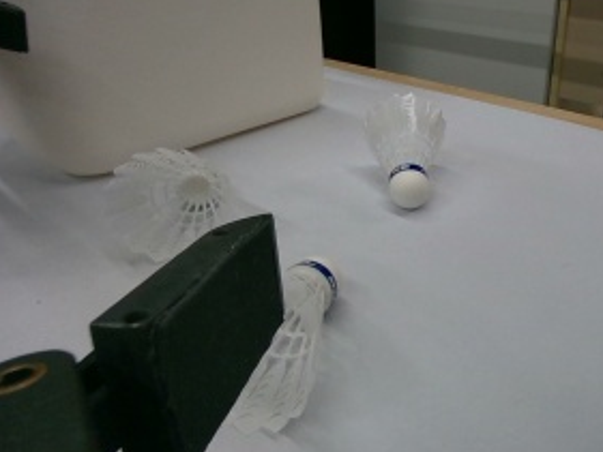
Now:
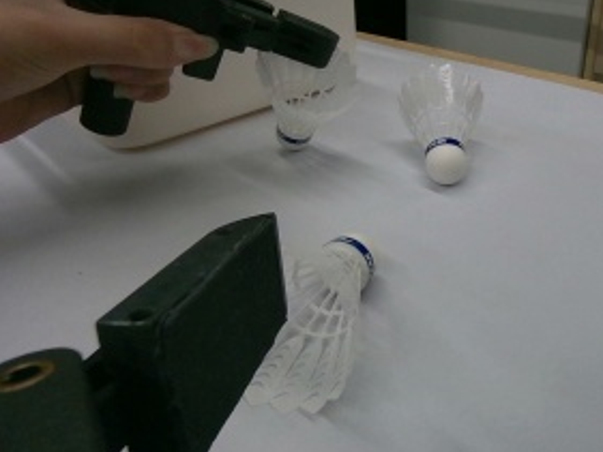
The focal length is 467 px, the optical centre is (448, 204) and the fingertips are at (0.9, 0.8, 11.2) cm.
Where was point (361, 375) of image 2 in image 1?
[324, 394]
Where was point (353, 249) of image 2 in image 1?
[316, 272]
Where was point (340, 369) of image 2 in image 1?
[302, 389]
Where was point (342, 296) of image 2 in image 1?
[305, 318]
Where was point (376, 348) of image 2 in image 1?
[339, 367]
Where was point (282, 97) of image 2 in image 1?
[249, 124]
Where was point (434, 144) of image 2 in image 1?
[398, 170]
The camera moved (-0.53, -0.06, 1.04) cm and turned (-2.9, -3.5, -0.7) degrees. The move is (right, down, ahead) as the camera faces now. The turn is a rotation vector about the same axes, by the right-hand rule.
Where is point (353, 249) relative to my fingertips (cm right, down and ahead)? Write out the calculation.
Same point in image 1: (316, 272)
Lens distortion: small
Corrected for the turn = (316, 272) rotated by (2.9, 3.5, 0.7) degrees = (346, 246)
Parallax in x = 346 - 353 = -7 px, too small to triangulate
Estimated depth ≈ 20.0 cm
Right of the camera = (x - centre x) * depth / focal length = (353 - 448) * 20.0 / 467 = -4.1 cm
Down from the camera = (y - centre y) * depth / focal length = (249 - 204) * 20.0 / 467 = 1.9 cm
From the fingertips = (right, down, depth) - fingertips = (-4.1, 1.9, 20.0) - (0.9, 0.8, 11.2) = (-5.0, 1.1, 8.8) cm
Is that point where the fingertips would close? no
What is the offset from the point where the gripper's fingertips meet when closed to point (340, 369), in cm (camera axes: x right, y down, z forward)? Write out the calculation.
Same point in image 1: (302, 389)
Lens distortion: small
Corrected for the turn = (302, 389) rotated by (2.9, 3.5, 0.7) degrees = (333, 358)
Parallax in y = 358 - 369 = -11 px
Pixels from centre = 358 - 204 = 154 px
Depth = (focal length * move down - pixels from centre * move ahead) / parallax = (467 * (-0.06) - 154 * 1.04) / (-11) = (-28.02 - 160.16) / (-11) = -188.18 / (-11) = 17.1 cm
Right of the camera = (x - centre x) * depth / focal length = (340 - 448) * 17.1 / 467 = -4.0 cm
Down from the camera = (y - centre y) * depth / focal length = (369 - 204) * 17.1 / 467 = 6.0 cm
From the fingertips = (right, down, depth) - fingertips = (-4.0, 6.0, 17.1) - (0.9, 0.8, 11.2) = (-4.9, 5.2, 5.9) cm
Is that point where the fingertips would close? no
